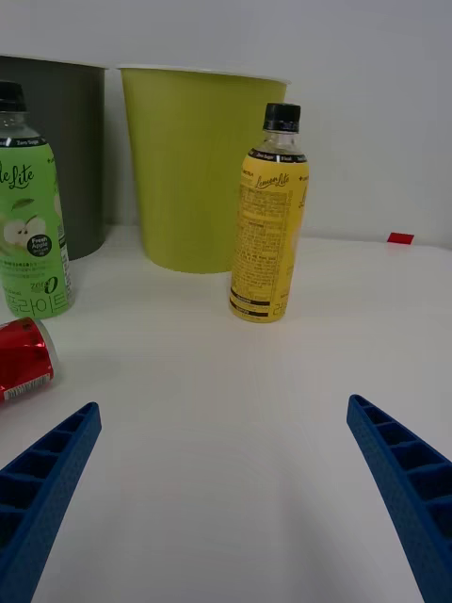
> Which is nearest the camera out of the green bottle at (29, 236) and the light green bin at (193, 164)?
the green bottle
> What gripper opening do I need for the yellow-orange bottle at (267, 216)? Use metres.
0.061 metres
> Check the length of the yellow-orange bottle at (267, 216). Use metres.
0.203 metres
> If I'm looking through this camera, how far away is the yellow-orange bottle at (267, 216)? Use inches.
13.0 inches
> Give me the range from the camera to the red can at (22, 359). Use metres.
0.257 metres
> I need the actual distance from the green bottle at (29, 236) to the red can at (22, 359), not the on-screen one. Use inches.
4.9 inches
